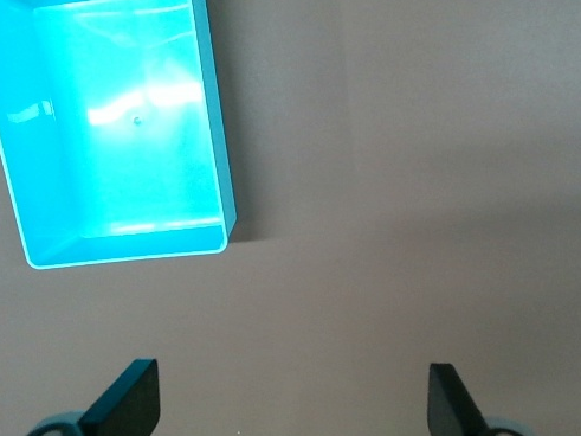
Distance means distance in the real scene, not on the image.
[INFO] the spot at pixel x=194, y=13 → the spot at pixel x=27, y=248 length: 336mm
[INFO] more distant of the spot at pixel x=472, y=255 / the spot at pixel x=194, y=13: the spot at pixel x=472, y=255
[INFO] the spot at pixel x=178, y=107–the spot at pixel x=472, y=255 distance: 440mm
[INFO] the spot at pixel x=499, y=228 depth (from camera): 601mm
[INFO] true distance the spot at pixel x=557, y=34 to the spot at pixel x=499, y=228: 252mm
[INFO] the spot at pixel x=51, y=62 distance from viewpoint: 605mm
[INFO] the spot at pixel x=557, y=34 z-depth: 539mm
